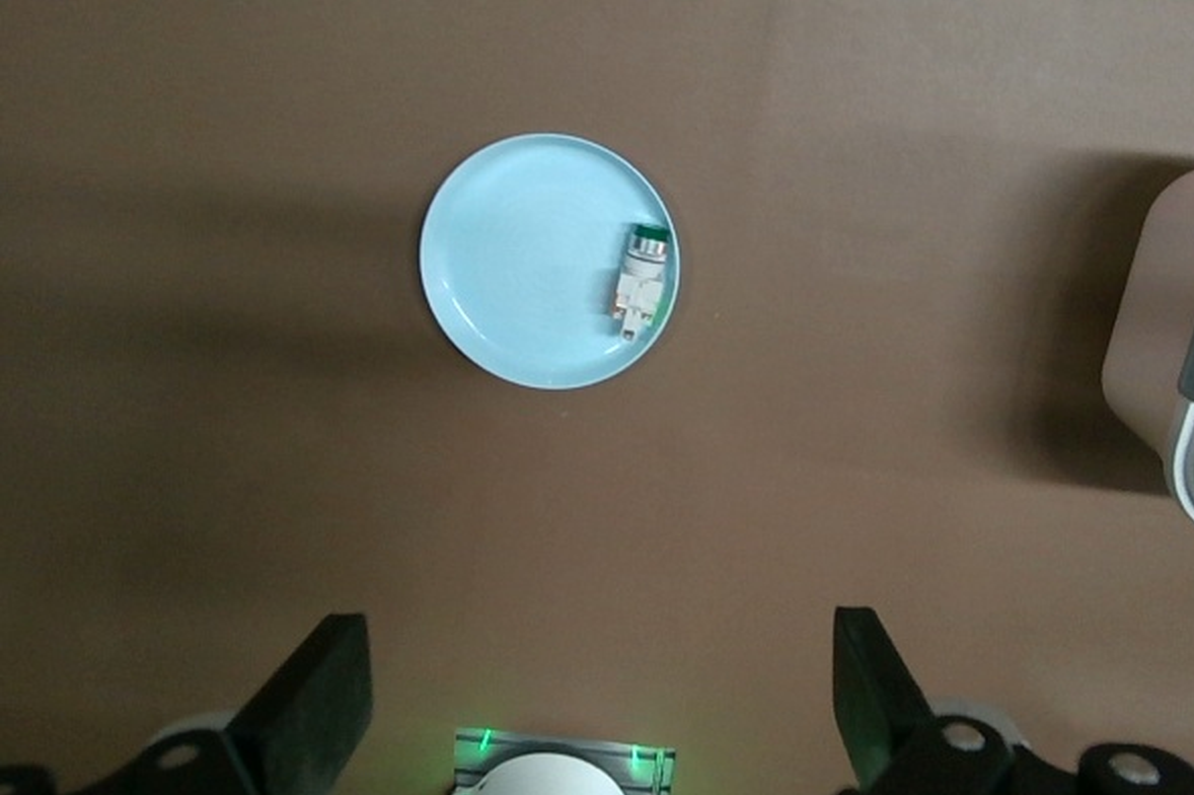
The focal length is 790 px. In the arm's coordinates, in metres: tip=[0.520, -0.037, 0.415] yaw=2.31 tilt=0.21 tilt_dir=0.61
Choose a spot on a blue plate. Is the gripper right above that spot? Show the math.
Blue plate: pixel (530, 222)
Going straight down, the gripper lands at: (654, 251)
Error right in the image ≈ -0.090 m
Error up in the image ≈ 0.018 m
Image right, in the arm's axes = (cos(yaw), sin(yaw)) = (cos(2.31), sin(2.31)) = (-0.674, 0.739)
Image up, in the arm's axes = (-sin(yaw), cos(yaw)) = (-0.739, -0.674)
Move = error right × image right + error up × image up = -0.090 × (-0.674, 0.739) + 0.018 × (-0.739, -0.674) = (0.047, -0.079) m
New position = tip + move = (0.520, -0.037) + (0.047, -0.079) = (0.567, -0.116) m
Distance to move = √(0.047² + (-0.079)²) = 0.092 m
Lined up (within 0.02 m)? 0.092 ≥ 0.02, so no
